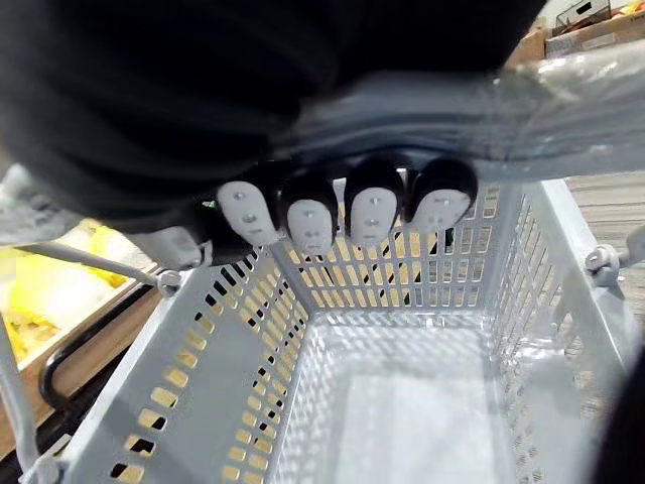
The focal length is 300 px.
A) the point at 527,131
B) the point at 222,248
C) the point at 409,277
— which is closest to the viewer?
the point at 527,131

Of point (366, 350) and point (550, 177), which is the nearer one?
point (550, 177)

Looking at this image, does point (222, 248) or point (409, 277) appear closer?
point (222, 248)

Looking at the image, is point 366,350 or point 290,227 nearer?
point 290,227

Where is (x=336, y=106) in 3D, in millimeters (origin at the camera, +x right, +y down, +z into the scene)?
(5, -32, 65)

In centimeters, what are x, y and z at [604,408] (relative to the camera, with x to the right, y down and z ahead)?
(9.2, 5.0, 9.5)

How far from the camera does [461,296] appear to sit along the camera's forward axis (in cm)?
33.7

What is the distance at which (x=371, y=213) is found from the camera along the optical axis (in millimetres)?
80

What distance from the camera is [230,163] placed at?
67mm

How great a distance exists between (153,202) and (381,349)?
32.8 centimetres

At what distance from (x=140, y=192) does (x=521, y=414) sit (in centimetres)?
24.2

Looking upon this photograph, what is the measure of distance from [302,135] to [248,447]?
28.3cm

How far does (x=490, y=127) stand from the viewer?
6.6cm

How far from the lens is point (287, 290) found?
0.362 m

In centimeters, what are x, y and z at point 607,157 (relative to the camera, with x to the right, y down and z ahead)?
(6.6, -2.2, 6.8)

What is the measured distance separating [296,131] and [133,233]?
4.9 centimetres

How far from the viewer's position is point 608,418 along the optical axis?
9.3cm

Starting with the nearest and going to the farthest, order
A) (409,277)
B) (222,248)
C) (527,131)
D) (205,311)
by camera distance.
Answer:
(527,131), (222,248), (205,311), (409,277)

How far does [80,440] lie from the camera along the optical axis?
0.135 m

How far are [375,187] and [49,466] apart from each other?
0.183 m

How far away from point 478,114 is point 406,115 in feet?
0.048

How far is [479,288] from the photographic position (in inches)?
12.68

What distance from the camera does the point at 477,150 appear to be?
72mm
